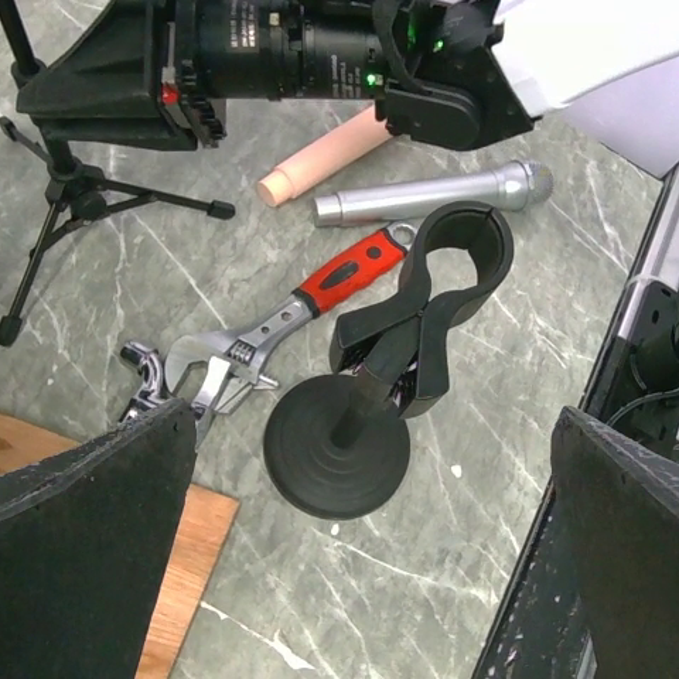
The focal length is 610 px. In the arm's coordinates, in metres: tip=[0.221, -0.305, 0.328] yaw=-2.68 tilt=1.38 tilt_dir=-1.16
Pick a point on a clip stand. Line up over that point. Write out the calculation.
Clip stand: at (337, 453)
Where the gripper would land: (269, 575)
Error right in the picture ≈ 0.038 m
Error up in the picture ≈ 0.084 m
Picture right, in the arm's axes = (cos(yaw), sin(yaw)) = (cos(-2.68), sin(-2.68)) = (-0.895, -0.445)
Picture up, in the arm's axes = (-sin(yaw), cos(yaw)) = (0.445, -0.895)
Move = error right * picture right + error up * picture up = 0.038 * (-0.895, -0.445) + 0.084 * (0.445, -0.895) = (0.003, -0.092) m
Goal = tip + move = (0.221, -0.305) + (0.003, -0.092) = (0.224, -0.397) m
Distance to move = sqrt(0.003^2 + (-0.092)^2) = 0.092 m
Lined up to begin with (within 0.02 m)? 0.092 >= 0.02, so no
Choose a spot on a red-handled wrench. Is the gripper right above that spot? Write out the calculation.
Red-handled wrench: at (266, 333)
Where the gripper would land: (269, 575)
Error right in the picture ≈ -0.022 m
Error up in the picture ≈ 0.175 m
Picture right, in the arm's axes = (cos(yaw), sin(yaw)) = (cos(-2.68), sin(-2.68)) = (-0.895, -0.445)
Picture up, in the arm's axes = (-sin(yaw), cos(yaw)) = (0.445, -0.895)
Move = error right * picture right + error up * picture up = -0.022 * (-0.895, -0.445) + 0.175 * (0.445, -0.895) = (0.098, -0.147) m
Goal = tip + move = (0.221, -0.305) + (0.098, -0.147) = (0.319, -0.452) m
Distance to move = sqrt(0.098^2 + (-0.147)^2) = 0.177 m
Lined up (within 0.02 m)? 0.177 >= 0.02, so no
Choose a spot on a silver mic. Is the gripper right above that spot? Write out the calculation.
Silver mic: at (429, 191)
Where the gripper would land: (269, 575)
Error right in the picture ≈ 0.105 m
Error up in the picture ≈ 0.328 m
Picture right, in the arm's axes = (cos(yaw), sin(yaw)) = (cos(-2.68), sin(-2.68)) = (-0.895, -0.445)
Picture up, in the arm's axes = (-sin(yaw), cos(yaw)) = (0.445, -0.895)
Move = error right * picture right + error up * picture up = 0.105 * (-0.895, -0.445) + 0.328 * (0.445, -0.895) = (0.052, -0.340) m
Goal = tip + move = (0.221, -0.305) + (0.052, -0.340) = (0.273, -0.645) m
Distance to move = sqrt(0.052^2 + (-0.340)^2) = 0.344 m
Lined up (within 0.02 m)? 0.344 >= 0.02, so no
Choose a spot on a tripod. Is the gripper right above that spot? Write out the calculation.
Tripod: at (68, 184)
Where the gripper would land: (269, 575)
Error right in the picture ≈ -0.170 m
Error up in the picture ≈ 0.238 m
Picture right, in the arm's axes = (cos(yaw), sin(yaw)) = (cos(-2.68), sin(-2.68)) = (-0.895, -0.445)
Picture up, in the arm's axes = (-sin(yaw), cos(yaw)) = (0.445, -0.895)
Move = error right * picture right + error up * picture up = -0.170 * (-0.895, -0.445) + 0.238 * (0.445, -0.895) = (0.258, -0.137) m
Goal = tip + move = (0.221, -0.305) + (0.258, -0.137) = (0.479, -0.442) m
Distance to move = sqrt(0.258^2 + (-0.137)^2) = 0.292 m
Lined up (within 0.02 m)? 0.292 >= 0.02, so no
